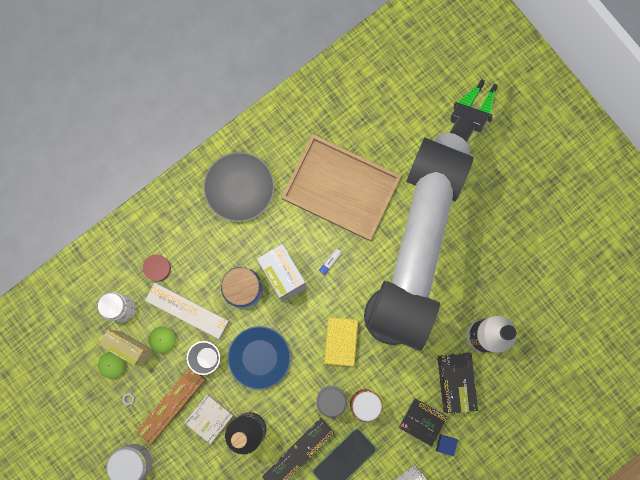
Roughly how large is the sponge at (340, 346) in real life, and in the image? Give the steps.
Real span: about 10.0 cm
Endpoints: (339, 364), (343, 319)
Apparent span = sqrt((343 - 339)^2 + (364 - 319)^2) = 45 px
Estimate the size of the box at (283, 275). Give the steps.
Real span: about 10.7 cm
Endpoints: (269, 251), (294, 294)
Apparent span = sqrt((294 - 269)^2 + (294 - 251)^2) = 50 px
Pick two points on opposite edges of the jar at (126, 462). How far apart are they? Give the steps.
Real span: about 9.4 cm
Endpoints: (108, 462), (151, 462)
Apparent span = 151 - 108 = 43 px
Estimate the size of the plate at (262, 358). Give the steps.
Real span: about 14.0 cm
Endpoints: (231, 343), (286, 371)
Apparent span = sqrt((286 - 231)^2 + (371 - 343)^2) = 62 px
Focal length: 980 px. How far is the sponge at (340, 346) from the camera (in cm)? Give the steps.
Depth = focal length * real span / apparent span = 980 * 10.0 / 45 = 217.8 cm
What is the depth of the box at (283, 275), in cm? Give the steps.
Depth = focal length * real span / apparent span = 980 * 10.7 / 50 = 209.7 cm
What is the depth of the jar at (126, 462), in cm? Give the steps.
Depth = focal length * real span / apparent span = 980 * 9.4 / 43 = 214.2 cm
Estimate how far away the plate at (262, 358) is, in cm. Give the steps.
Depth = focal length * real span / apparent span = 980 * 14.0 / 62 = 221.3 cm
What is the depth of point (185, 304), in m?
2.195
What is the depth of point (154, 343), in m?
2.172
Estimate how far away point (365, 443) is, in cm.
218.9
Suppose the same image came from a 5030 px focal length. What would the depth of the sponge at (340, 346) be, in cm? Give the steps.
Depth = focal length * real span / apparent span = 5030 * 10.0 / 45 = 1117.8 cm
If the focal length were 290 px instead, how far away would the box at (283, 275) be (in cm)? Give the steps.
Depth = focal length * real span / apparent span = 290 * 10.7 / 50 = 62.1 cm
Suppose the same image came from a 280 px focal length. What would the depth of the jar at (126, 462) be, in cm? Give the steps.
Depth = focal length * real span / apparent span = 280 * 9.4 / 43 = 61.2 cm
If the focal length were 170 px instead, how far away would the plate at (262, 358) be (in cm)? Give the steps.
Depth = focal length * real span / apparent span = 170 * 14.0 / 62 = 38.4 cm
